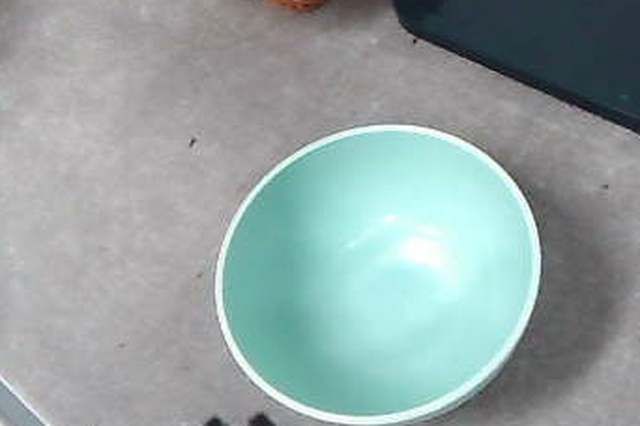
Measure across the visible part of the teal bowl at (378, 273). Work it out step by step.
Real size ~ 12.2 cm
Edges: (216, 274), (538, 274)
Size in the image = 538 - 216 = 322 px
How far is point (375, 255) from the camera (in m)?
0.368
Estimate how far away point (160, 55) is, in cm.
47.3
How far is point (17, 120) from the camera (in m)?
0.492
